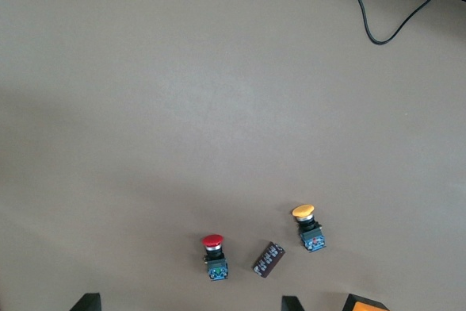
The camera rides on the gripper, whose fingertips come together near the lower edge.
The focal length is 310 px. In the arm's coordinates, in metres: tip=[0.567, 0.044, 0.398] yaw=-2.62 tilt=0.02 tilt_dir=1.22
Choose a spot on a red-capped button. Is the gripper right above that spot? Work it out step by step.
Red-capped button: at (211, 241)
Spot straight below the gripper: (209, 196)
Gap right in the image ≈ 0.001 m
Gap up in the image ≈ -0.078 m
Image right, in the arm's axes = (cos(yaw), sin(yaw)) = (cos(-2.62), sin(-2.62)) = (-0.867, -0.498)
Image up, in the arm's axes = (-sin(yaw), cos(yaw)) = (0.498, -0.867)
Move = gap right × image right + gap up × image up = 0.001 × (-0.867, -0.498) + (-0.078) × (0.498, -0.867) = (-0.040, 0.067) m
Goal = tip + move = (0.567, 0.044) + (-0.040, 0.067) = (0.527, 0.111) m
Distance to move = √((-0.040)² + 0.067²) = 0.078 m
Lined up (within 0.02 m)? 0.078 ≥ 0.02, so no
